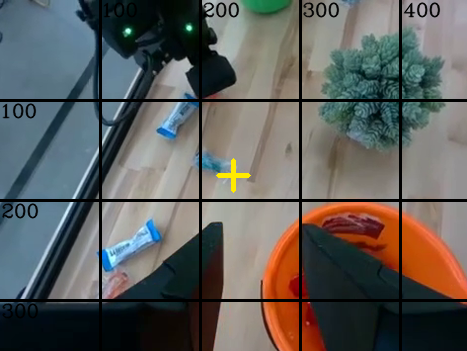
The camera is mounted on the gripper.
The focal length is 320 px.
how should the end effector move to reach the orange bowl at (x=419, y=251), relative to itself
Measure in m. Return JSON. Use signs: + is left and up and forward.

{"left_m": -0.160, "up_m": -0.106, "forward_m": 0.157}

